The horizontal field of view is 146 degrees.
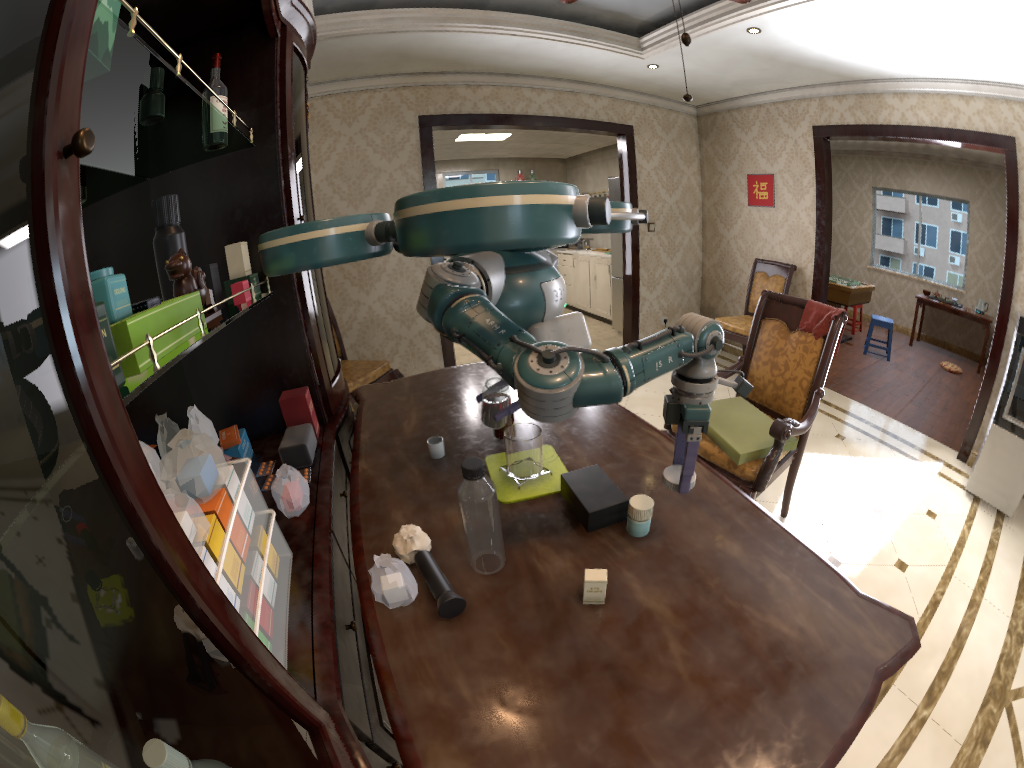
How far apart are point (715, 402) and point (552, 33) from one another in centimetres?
236.9

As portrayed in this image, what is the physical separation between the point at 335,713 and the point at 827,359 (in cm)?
184.6

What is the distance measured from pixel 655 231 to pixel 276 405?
363.6 cm

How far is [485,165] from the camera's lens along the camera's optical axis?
556.1 centimetres

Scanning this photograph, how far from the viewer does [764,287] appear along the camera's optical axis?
3.032m

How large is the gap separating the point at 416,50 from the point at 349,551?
2801mm

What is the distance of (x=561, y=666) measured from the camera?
477mm

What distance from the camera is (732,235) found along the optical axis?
3421 millimetres

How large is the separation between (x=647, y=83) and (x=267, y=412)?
3.706 metres

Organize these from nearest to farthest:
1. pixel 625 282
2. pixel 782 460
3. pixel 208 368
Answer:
1. pixel 208 368
2. pixel 782 460
3. pixel 625 282

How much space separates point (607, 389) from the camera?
45.3cm

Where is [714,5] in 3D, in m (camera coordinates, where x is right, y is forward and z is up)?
(1.132, 1.317, 2.116)

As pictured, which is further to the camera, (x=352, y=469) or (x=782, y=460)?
(x=782, y=460)

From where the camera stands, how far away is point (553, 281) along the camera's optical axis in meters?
0.720

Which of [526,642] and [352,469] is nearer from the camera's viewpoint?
[526,642]

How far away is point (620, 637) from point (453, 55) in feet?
10.270

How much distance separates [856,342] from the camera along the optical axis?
3.944 meters

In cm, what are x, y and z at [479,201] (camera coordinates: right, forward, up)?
(-3.2, 37.0, 18.1)

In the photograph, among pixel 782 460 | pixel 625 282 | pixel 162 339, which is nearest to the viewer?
pixel 162 339

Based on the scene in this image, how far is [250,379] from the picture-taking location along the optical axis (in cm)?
105.5

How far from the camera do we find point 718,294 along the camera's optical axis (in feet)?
12.523

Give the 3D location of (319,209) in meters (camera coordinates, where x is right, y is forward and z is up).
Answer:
(-1.409, 2.518, 1.277)

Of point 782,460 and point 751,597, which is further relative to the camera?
point 782,460
